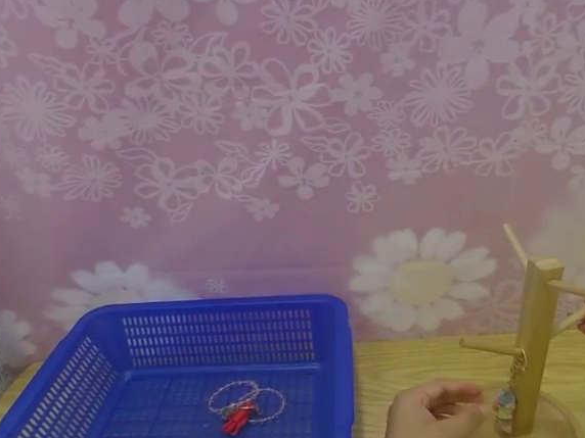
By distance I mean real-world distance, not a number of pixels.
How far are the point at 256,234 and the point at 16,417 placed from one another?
31.9 cm

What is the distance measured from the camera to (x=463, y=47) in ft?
1.488

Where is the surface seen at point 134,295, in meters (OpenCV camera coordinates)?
(-0.207, 0.112, 0.663)

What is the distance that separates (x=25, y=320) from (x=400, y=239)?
52.3 cm

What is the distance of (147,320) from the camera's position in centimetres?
66.6

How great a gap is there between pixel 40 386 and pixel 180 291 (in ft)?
0.617

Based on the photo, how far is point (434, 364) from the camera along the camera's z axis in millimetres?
643

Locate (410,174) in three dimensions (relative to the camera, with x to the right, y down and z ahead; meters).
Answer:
(0.128, -0.054, 0.528)

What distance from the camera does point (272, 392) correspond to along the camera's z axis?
61.4 cm

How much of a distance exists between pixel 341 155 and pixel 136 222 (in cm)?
25.7

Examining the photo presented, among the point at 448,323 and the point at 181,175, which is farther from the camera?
the point at 448,323

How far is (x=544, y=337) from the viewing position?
436mm

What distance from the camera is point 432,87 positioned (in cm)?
47.5

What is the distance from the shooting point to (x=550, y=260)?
0.399 m

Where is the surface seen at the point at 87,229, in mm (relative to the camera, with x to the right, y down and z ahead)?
(-239, 13, 588)

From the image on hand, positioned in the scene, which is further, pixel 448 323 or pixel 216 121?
pixel 448 323

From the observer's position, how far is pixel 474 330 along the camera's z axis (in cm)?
65.8

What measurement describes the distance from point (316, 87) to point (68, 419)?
0.493 m

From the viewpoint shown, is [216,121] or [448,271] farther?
[448,271]

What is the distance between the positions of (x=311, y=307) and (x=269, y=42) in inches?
13.86

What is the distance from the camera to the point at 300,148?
1.683 ft
